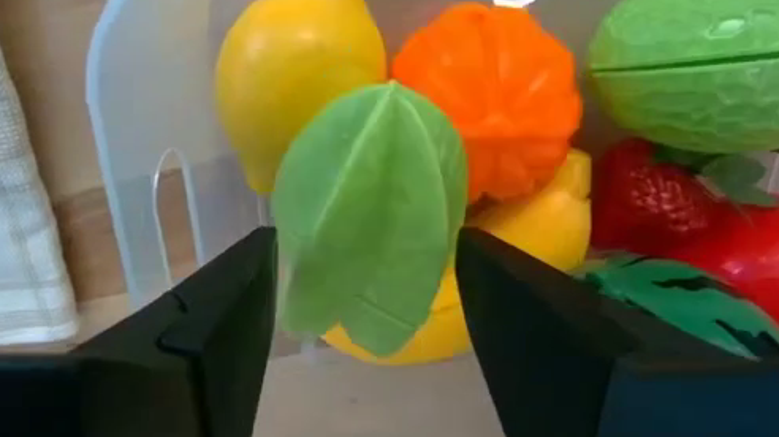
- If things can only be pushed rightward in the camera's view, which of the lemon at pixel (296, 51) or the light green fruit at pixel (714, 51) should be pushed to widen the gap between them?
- The light green fruit
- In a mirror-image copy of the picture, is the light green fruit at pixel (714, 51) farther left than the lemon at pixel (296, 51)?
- Yes
